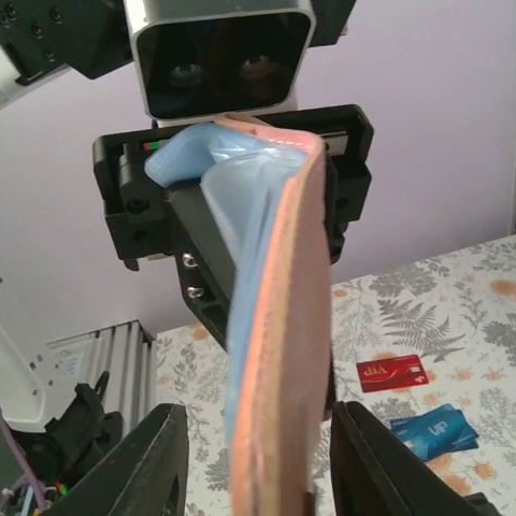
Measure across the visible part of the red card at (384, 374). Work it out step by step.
Real size ≈ 8.6 cm
Endpoints: (359, 378), (424, 368)
Size in pixels = sqrt((424 - 359)^2 + (378 - 368)^2) = 66 px
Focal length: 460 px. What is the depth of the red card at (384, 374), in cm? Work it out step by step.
Distance = focal length * real size / size in pixels = 460 * 8.6 / 66 = 59.9 cm
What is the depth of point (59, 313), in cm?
80.0
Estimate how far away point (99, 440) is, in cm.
59.7
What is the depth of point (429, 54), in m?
0.674
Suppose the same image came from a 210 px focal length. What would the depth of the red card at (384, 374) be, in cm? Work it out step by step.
Distance = focal length * real size / size in pixels = 210 * 8.6 / 66 = 27.4 cm
